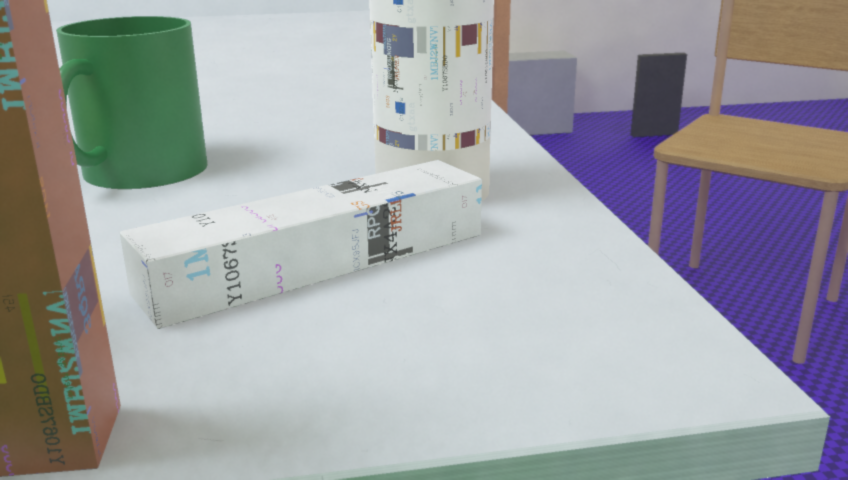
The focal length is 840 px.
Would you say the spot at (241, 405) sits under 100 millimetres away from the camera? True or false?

False

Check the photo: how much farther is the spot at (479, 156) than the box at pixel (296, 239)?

109 millimetres

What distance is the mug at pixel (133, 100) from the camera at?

547 millimetres

